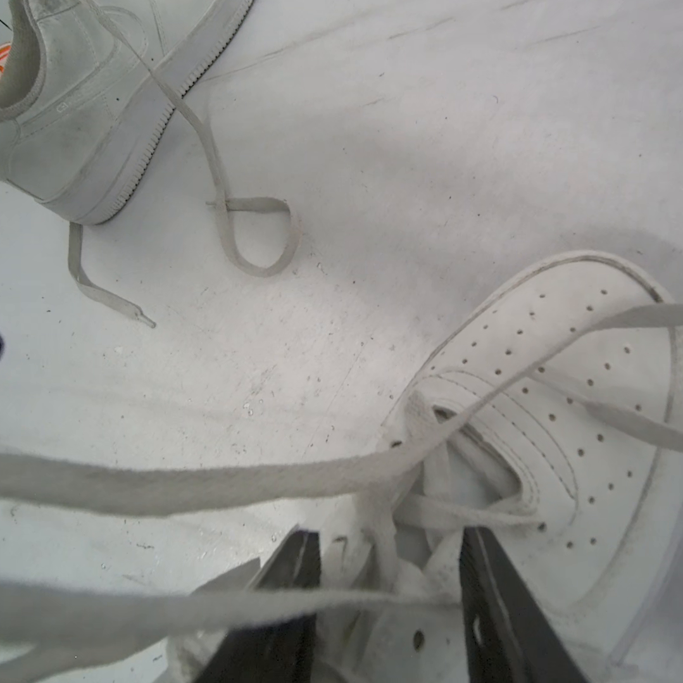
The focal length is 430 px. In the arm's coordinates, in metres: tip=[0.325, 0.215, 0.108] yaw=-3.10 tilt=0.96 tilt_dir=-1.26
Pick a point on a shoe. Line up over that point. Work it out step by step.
Shoe: pixel (564, 488)
Going straight down, the gripper lands at: (469, 540)
Gap right in the image ≈ 0.039 m
Gap up in the image ≈ 0.015 m
Image right, in the arm's axes = (cos(yaw), sin(yaw)) = (cos(-3.10), sin(-3.10)) = (-0.999, -0.042)
Image up, in the arm's axes = (-sin(yaw), cos(yaw)) = (0.042, -0.999)
Move = gap right · image right + gap up · image up = 0.039 · (-0.999, -0.042) + 0.015 · (0.042, -0.999) = (-0.038, -0.017) m
Target = tip + move = (0.325, 0.215) + (-0.038, -0.017) = (0.287, 0.198) m
Length of the move = √((-0.038)² + (-0.017)²) = 0.042 m
Lined up already (within 0.02 m)? 0.042 ≥ 0.02, so no
